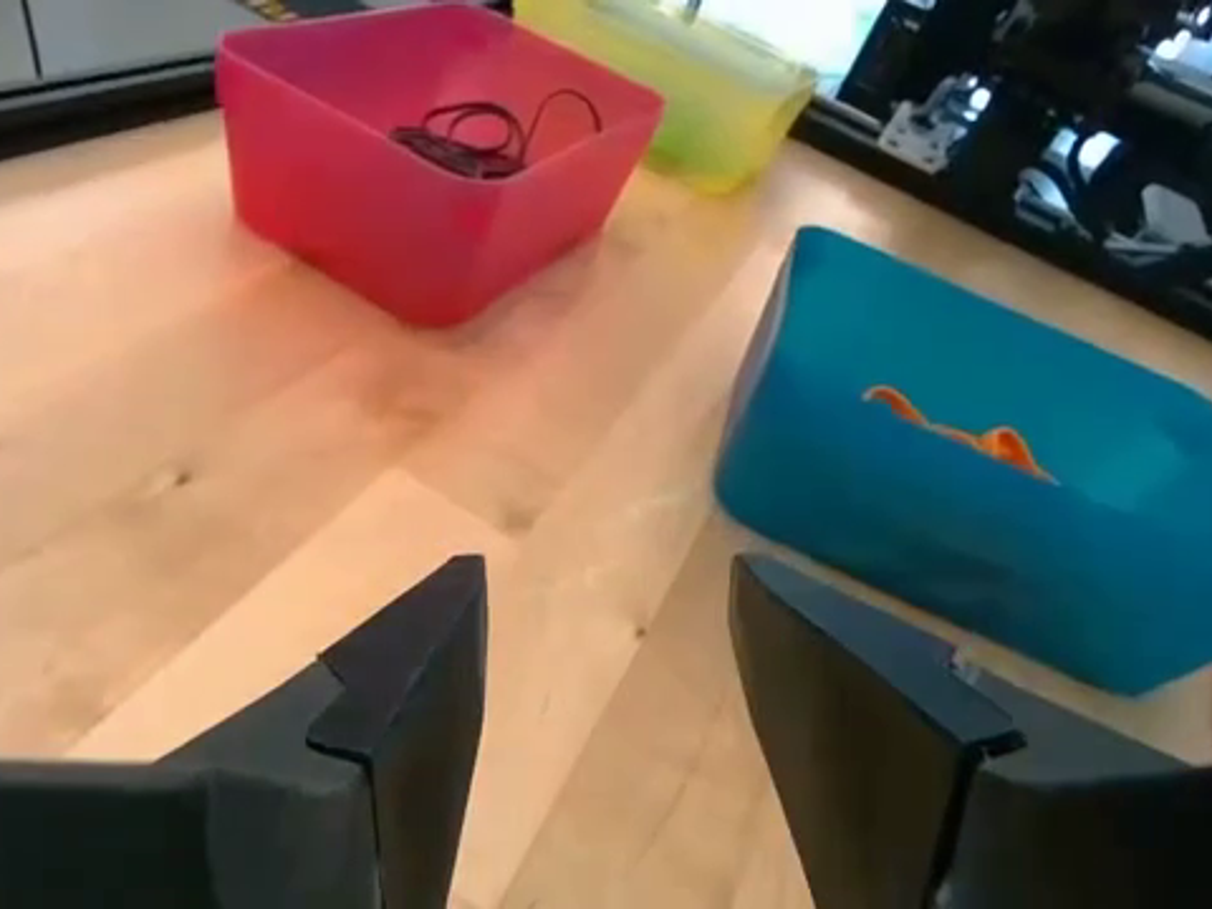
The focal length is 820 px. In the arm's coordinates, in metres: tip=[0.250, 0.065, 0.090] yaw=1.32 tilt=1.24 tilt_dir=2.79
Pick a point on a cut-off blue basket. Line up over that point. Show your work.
Cut-off blue basket: pixel (1137, 566)
Spot straight below the gripper: (441, 904)
Error right in the picture ≈ 0.191 m
Error up in the picture ≈ 0.096 m
Picture right, in the arm's axes = (cos(yaw), sin(yaw)) = (cos(1.32), sin(1.32)) = (0.248, 0.969)
Picture up, in the arm's axes = (-sin(yaw), cos(yaw)) = (-0.969, 0.248)
Move = error right × picture right + error up × picture up = 0.191 × (0.248, 0.969) + 0.096 × (-0.969, 0.248) = (-0.046, 0.209) m
Goal = tip + move = (0.250, 0.065) + (-0.046, 0.209) = (0.204, 0.274) m
Distance to move = √((-0.046)² + 0.209²) = 0.214 m
Already lined up (within 0.02 m)? 0.214 ≥ 0.02, so no
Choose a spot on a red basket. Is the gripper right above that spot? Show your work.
Red basket: pixel (430, 238)
Spot straight below the gripper: (441, 904)
Error right in the picture ≈ -0.034 m
Error up in the picture ≈ 0.199 m
Picture right, in the arm's axes = (cos(yaw), sin(yaw)) = (cos(1.32), sin(1.32)) = (0.248, 0.969)
Picture up, in the arm's axes = (-sin(yaw), cos(yaw)) = (-0.969, 0.248)
Move = error right × picture right + error up × picture up = -0.034 × (0.248, 0.969) + 0.199 × (-0.969, 0.248) = (-0.201, 0.016) m
Goal = tip + move = (0.250, 0.065) + (-0.201, 0.016) = (0.049, 0.081) m
Distance to move = √((-0.201)² + 0.016²) = 0.202 m
Lined up (within 0.02 m)? 0.202 ≥ 0.02, so no
